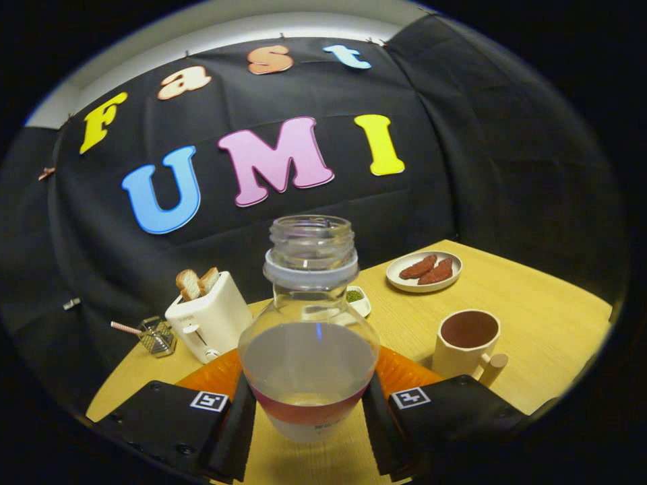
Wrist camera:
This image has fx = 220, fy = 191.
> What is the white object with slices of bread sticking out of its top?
It is a toaster.
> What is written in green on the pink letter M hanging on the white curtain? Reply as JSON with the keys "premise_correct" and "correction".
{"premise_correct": false, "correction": "The pink letter M hangs on a black curtain, not a white one, and no green writing is visible on it."}
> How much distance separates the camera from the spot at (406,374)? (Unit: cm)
Around 8.5 cm
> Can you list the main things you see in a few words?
Bottle, toaster with bread, mug, plate of food, small dish, wire basket, table, colourful letters, black curtain.
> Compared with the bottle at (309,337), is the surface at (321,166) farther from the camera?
Yep
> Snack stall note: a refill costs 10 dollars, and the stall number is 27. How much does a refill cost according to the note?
10 dollars
